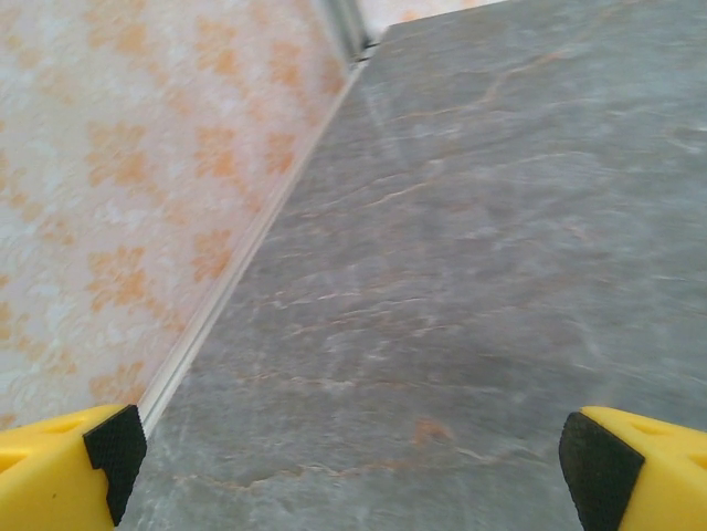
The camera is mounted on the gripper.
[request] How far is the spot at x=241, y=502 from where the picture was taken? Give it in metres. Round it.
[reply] Somewhere near 0.23 m.
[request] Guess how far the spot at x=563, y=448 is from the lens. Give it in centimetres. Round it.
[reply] Looks like 9 cm.
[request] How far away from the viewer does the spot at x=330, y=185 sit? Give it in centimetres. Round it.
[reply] Depth: 36 cm.
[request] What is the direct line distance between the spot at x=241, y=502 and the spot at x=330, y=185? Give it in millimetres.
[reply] Straight line: 238 mm.
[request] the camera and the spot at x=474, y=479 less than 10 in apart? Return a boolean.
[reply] true
